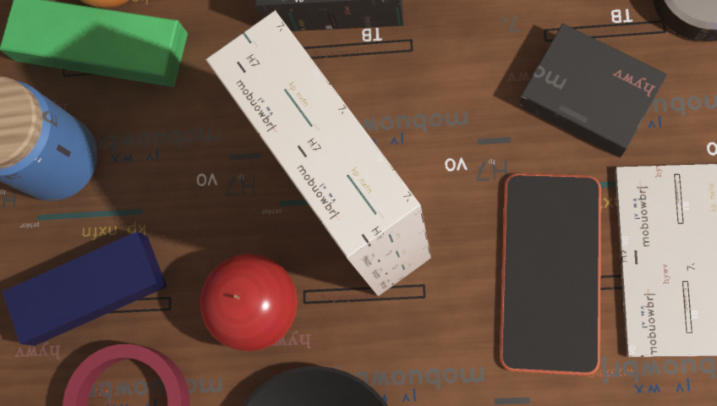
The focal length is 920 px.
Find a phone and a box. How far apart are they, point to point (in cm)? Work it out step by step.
Phone: at (551, 274), depth ≈ 73.3 cm
Box: at (592, 90), depth ≈ 73.9 cm
Gap in the image plane ≈ 15.1 cm
Depth gap = 73.9 - 73.3 = 0.6 cm
Total distance = √(gap in the image plane² + depth gap²) = √(15.1² + 0.6²) = 15.1 cm
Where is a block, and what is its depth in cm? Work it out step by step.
Position in the image: (84, 289)
Edges: (12, 321), (155, 257)
Size in the image = √((155 - 12)² + (321 - 257)²) = 157 px
Actual size ≈ 12.6 cm
Distance = focal length × actual size / size in the image = 920 × 12.6 / 157 = 73.8 cm
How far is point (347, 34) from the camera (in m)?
0.802
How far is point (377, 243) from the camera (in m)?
0.559
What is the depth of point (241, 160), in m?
0.789
